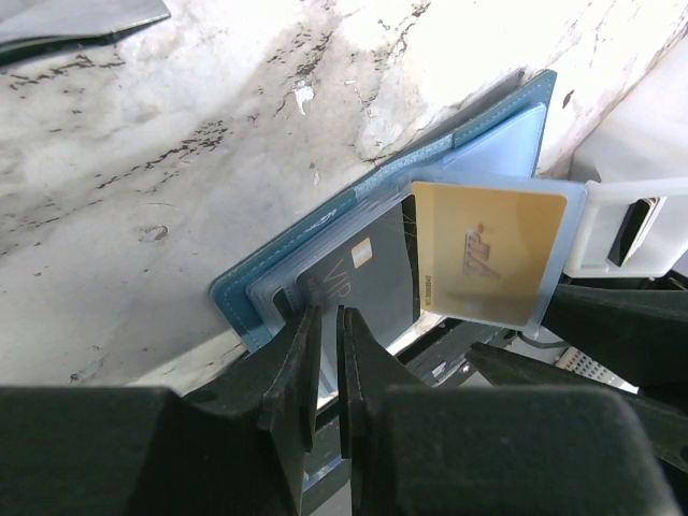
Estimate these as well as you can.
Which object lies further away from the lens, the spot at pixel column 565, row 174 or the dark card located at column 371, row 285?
The spot at pixel column 565, row 174, I'd say.
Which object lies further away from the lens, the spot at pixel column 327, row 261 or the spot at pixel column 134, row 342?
The spot at pixel column 327, row 261, I'd say.
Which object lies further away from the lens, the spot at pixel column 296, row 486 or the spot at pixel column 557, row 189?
The spot at pixel column 557, row 189, I'd say.
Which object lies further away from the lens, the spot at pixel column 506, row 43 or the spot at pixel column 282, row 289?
The spot at pixel column 506, row 43, I'd say.
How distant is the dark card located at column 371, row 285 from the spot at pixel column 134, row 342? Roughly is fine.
Somewhere around 3 inches.
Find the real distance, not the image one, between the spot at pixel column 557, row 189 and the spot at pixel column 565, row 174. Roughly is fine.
Best guess: 7 inches.
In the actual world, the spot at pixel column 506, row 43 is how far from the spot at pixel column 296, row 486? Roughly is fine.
Best guess: 6 inches.
